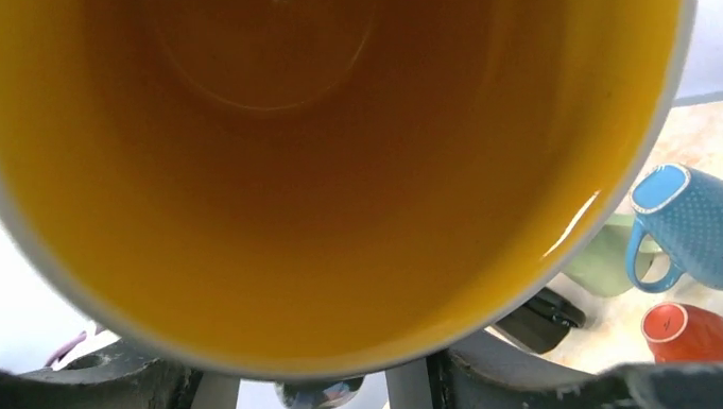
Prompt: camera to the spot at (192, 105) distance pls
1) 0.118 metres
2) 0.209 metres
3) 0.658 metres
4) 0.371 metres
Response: 1

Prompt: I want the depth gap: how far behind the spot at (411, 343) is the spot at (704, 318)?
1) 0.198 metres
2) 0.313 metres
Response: 2

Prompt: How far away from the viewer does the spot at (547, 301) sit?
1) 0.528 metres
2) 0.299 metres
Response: 1

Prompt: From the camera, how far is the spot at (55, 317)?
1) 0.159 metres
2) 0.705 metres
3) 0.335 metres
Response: 2

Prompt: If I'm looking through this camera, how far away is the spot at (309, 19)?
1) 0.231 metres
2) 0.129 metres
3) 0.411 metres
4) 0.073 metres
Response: 2

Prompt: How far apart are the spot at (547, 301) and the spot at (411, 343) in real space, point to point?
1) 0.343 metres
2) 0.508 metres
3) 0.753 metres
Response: 2

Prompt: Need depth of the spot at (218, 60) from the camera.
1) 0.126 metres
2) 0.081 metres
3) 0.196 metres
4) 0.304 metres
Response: 1

